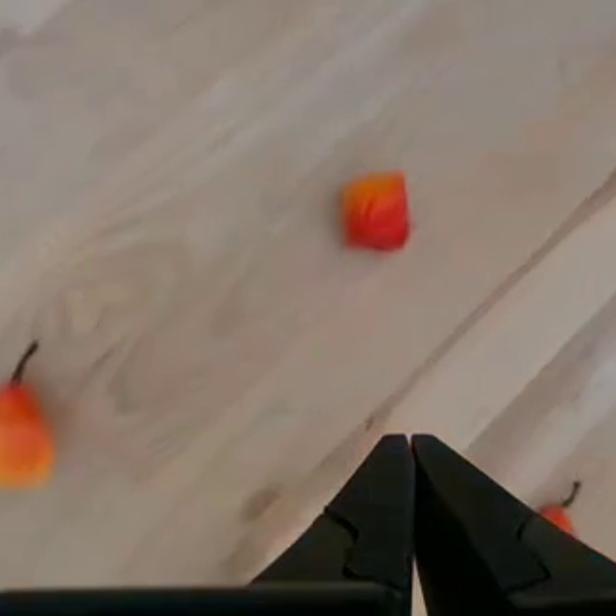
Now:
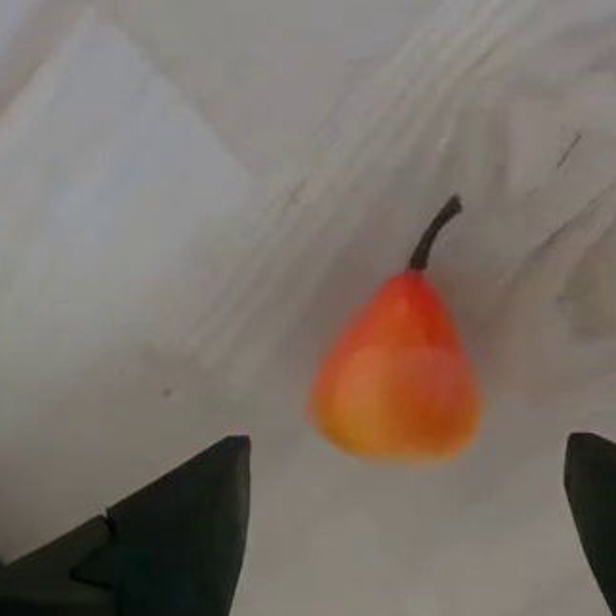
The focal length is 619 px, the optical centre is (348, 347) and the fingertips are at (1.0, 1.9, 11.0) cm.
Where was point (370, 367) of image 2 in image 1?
out of view
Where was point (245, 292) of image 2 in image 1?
out of view
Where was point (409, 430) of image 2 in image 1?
[9, 467]
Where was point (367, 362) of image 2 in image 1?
out of view
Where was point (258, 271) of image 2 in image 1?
out of view
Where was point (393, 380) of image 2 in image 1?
out of view
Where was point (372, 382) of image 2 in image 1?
out of view
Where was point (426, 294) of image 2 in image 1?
[21, 394]
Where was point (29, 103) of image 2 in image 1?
out of view
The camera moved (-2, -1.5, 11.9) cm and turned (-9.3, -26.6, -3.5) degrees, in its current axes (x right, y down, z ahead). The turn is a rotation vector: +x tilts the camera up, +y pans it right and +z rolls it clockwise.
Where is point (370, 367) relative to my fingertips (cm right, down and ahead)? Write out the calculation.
Match in image 1: out of view, so can't triangulate
Depth by eye ≈ 10.9 cm
Right of the camera = (x - centre x) · depth / focal length = (370 - 348) · 10.9 / 619 = 0.4 cm
Down from the camera = (y - centre y) · depth / focal length = (367 - 347) · 10.9 / 619 = 0.4 cm
Offset = (right, down, depth) - fingertips = (0.4, 0.4, 10.9) - (1.0, 1.9, 11.0) = (-0.6, -1.5, -0.1) cm
If I closed now, would that point be between the fingertips? maybe
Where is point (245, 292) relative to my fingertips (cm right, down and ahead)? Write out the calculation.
Match in image 1: out of view, so can't triangulate
Depth by eye ≈ 13.0 cm
Right of the camera = (x - centre x) · depth / focal length = (245 - 348) · 13.0 / 619 = -2.2 cm
Down from the camera = (y - centre y) · depth / focal length = (292 - 347) · 13.0 / 619 = -1.2 cm
Offset = (right, down, depth) - fingertips = (-2.2, -1.2, 13.0) - (1.0, 1.9, 11.0) = (-3.2, -3.1, 2.0) cm
If I closed now, would that point be between the fingertips? no
